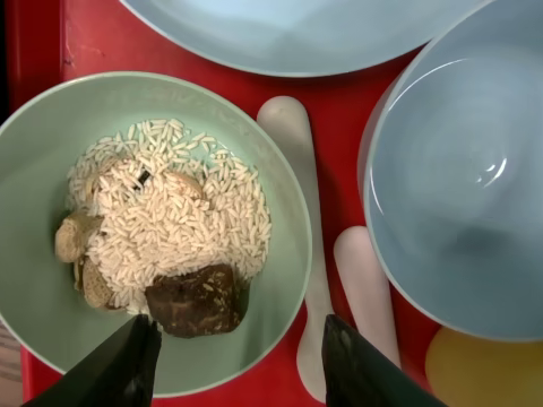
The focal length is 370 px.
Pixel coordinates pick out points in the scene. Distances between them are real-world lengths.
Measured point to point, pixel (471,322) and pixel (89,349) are 0.148 meters apart.
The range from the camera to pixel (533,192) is 0.178 meters.
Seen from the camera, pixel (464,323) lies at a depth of 0.139 meters.
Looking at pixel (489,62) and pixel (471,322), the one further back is pixel (489,62).
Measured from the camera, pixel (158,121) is 0.153 meters away.
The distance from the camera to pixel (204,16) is 0.148 meters.
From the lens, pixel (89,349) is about 0.143 meters away.
